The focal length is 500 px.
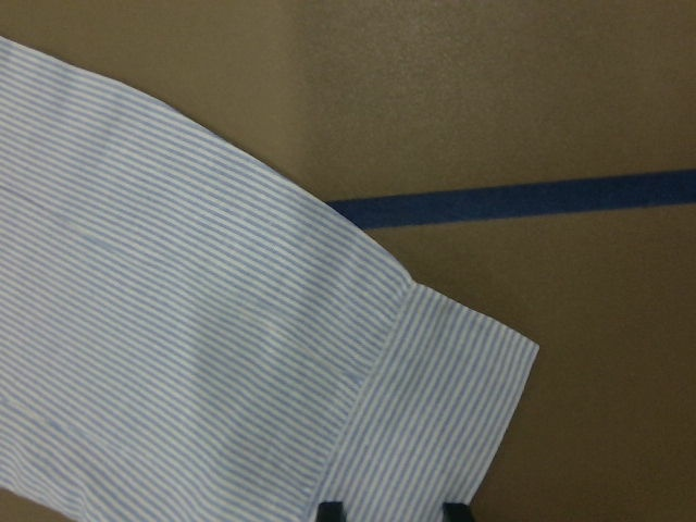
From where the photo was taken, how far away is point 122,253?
0.572 feet

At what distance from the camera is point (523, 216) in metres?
0.155

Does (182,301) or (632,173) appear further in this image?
(182,301)

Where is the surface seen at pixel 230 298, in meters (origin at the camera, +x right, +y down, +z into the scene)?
(-0.040, 0.013, 0.167)

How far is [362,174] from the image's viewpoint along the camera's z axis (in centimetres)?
16.3

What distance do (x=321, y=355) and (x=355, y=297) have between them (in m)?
0.022

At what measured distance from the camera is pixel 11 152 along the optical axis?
0.604 feet

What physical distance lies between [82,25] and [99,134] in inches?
1.64

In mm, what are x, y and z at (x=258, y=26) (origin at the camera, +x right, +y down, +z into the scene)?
(-31, -79, 171)

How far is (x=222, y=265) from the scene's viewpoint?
0.552 feet

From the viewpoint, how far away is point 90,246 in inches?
6.95

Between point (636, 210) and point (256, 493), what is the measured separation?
0.145m

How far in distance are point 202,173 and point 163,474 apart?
0.101 metres

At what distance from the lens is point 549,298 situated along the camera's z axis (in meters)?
0.152

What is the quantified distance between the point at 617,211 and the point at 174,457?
0.522 ft

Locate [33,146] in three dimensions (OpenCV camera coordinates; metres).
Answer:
(-0.115, -0.041, 0.183)

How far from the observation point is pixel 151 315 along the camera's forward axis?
0.172m

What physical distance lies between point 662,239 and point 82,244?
0.619 ft

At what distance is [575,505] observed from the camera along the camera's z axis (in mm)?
148

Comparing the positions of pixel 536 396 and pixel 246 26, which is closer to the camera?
pixel 536 396

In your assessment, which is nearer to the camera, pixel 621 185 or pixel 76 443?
pixel 621 185
